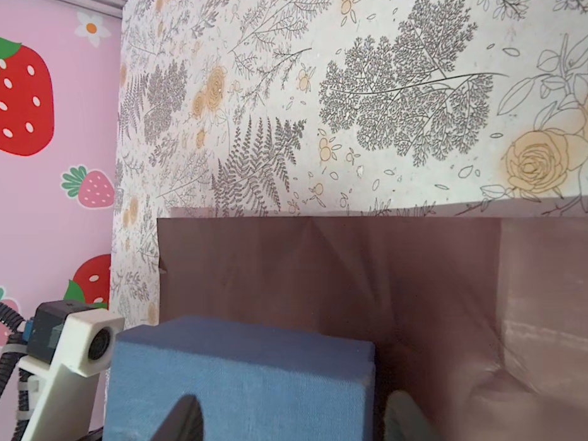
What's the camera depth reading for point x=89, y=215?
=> ~30 inches.
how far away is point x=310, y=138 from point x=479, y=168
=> ~5 inches.
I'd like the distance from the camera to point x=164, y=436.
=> ~3 inches.
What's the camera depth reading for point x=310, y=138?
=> ~12 inches.
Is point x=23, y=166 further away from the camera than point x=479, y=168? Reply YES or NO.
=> YES.
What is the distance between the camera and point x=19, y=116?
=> ~28 inches.
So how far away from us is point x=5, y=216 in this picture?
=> ~27 inches.
